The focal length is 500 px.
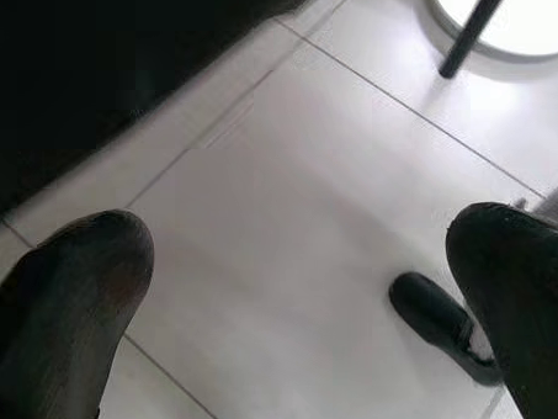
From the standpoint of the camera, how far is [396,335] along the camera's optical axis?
2.185 feet

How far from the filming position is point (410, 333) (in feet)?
2.193

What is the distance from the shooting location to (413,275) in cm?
69.3

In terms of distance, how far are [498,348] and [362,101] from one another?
0.777 metres

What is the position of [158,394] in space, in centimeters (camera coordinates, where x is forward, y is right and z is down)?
(62.3, -15.0, 23.1)

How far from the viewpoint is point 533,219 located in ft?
0.286

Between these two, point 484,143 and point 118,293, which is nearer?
point 118,293

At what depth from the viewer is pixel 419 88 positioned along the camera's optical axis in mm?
852

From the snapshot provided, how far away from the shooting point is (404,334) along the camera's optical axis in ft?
2.189

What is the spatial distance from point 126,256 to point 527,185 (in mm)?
807

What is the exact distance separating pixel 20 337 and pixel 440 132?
2.681 ft

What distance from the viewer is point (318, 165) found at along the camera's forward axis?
31.00 inches

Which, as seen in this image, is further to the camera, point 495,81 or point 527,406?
point 495,81

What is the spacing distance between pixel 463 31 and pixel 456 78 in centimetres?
9.1

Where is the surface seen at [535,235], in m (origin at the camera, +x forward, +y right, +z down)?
(0.081, 0.040, 0.004)

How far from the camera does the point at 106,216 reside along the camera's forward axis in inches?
3.58

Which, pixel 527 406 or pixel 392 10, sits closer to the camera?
pixel 527 406
